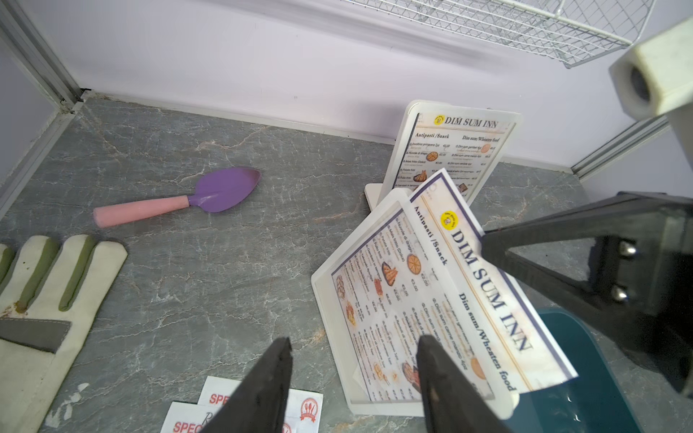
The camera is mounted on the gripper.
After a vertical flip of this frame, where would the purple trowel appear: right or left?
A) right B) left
B
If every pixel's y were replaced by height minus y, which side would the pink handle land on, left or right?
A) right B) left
B
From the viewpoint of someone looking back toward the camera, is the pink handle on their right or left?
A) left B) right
B
